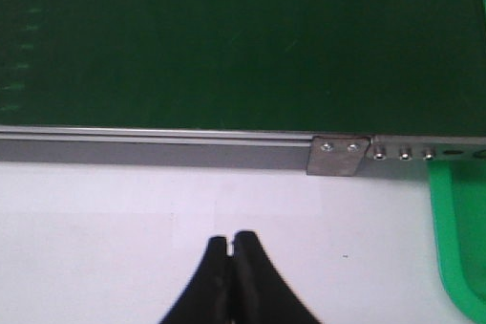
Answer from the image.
Q1. Which way should a virtual pan shift the view, right or left, so that the metal bracket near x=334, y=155 drifts toward the centre?
Options: right | left
A1. right

Q2. Nudging the metal bracket sideways with fingers on its right side in the camera's view: toward the gripper or away from the gripper?
Options: toward the gripper | away from the gripper
A2. toward the gripper

Q3. In a 1x2 grid whose cells are indexed by increasing x, which cell contains the green tray near x=485, y=203, column 1 or column 0?
Options: column 0 | column 1
A3. column 1

